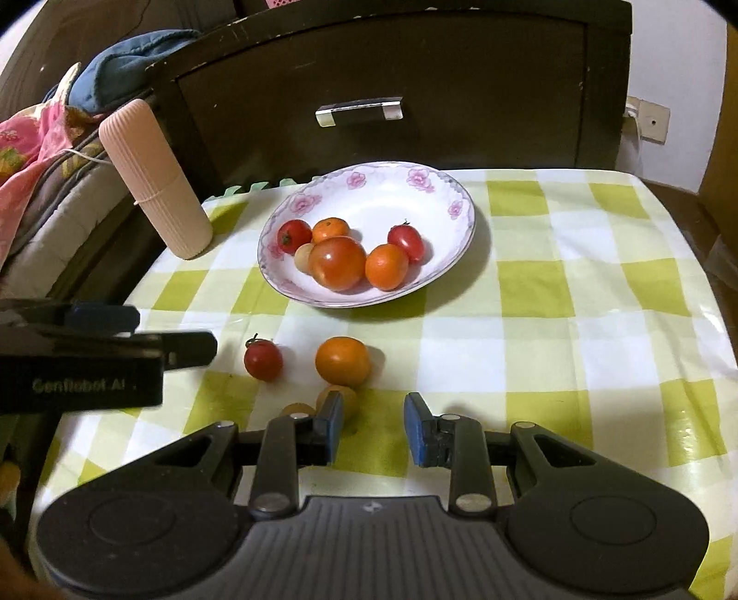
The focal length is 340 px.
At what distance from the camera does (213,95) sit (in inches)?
12.54

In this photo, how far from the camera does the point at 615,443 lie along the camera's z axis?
0.159 metres

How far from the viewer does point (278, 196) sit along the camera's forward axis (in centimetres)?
38.5

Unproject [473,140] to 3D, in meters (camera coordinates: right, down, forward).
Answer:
(0.107, -0.189, 0.313)

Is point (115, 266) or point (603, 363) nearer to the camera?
point (603, 363)

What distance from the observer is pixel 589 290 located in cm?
22.5

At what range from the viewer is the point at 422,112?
0.993 ft

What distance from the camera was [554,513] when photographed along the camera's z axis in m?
0.049

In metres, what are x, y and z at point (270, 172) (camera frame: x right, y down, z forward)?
(-0.130, -0.192, 0.404)

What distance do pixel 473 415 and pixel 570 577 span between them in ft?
0.551

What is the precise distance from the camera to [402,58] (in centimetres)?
25.8

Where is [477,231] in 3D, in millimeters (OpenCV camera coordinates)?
(94, -79, 287)

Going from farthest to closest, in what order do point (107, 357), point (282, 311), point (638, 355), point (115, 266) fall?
1. point (115, 266)
2. point (282, 311)
3. point (638, 355)
4. point (107, 357)

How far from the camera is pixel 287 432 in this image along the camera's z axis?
86mm

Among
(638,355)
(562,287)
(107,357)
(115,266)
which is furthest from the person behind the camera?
(115,266)

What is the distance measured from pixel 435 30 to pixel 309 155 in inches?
8.22

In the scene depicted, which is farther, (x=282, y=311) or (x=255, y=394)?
(x=282, y=311)

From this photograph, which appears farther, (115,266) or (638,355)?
(115,266)

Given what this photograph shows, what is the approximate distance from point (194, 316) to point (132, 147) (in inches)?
6.98

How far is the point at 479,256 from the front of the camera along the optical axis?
270mm

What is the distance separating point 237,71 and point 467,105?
0.256m

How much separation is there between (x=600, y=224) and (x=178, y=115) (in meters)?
0.509

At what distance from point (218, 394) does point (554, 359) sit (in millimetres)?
243
